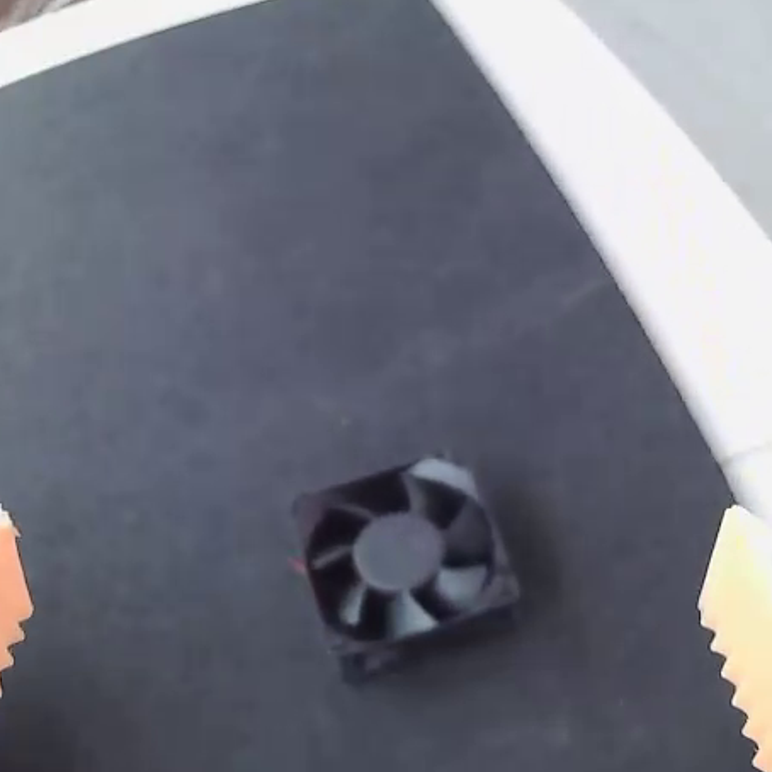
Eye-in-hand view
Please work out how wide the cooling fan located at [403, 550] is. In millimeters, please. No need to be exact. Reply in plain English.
92 millimeters wide.
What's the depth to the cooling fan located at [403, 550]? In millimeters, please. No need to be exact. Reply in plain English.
Roughly 442 millimeters.
